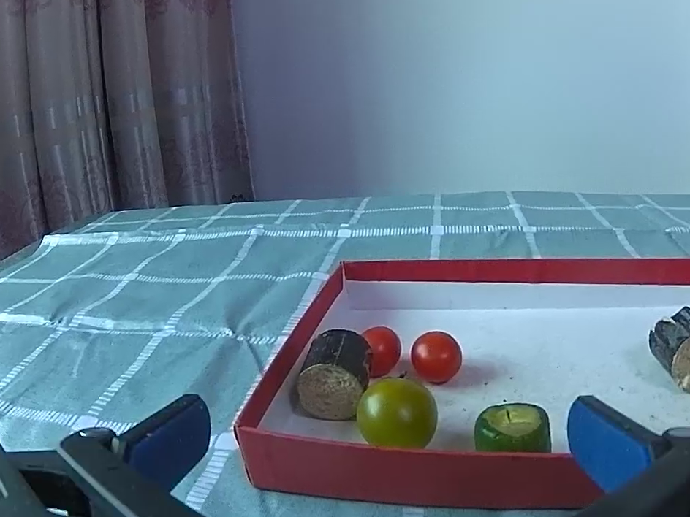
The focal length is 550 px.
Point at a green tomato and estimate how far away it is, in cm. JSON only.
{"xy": [397, 412], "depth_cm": 21.9}
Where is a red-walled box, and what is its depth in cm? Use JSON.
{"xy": [405, 480], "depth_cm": 19.2}
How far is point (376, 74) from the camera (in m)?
1.195
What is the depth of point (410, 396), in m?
0.223
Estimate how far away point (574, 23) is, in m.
1.006
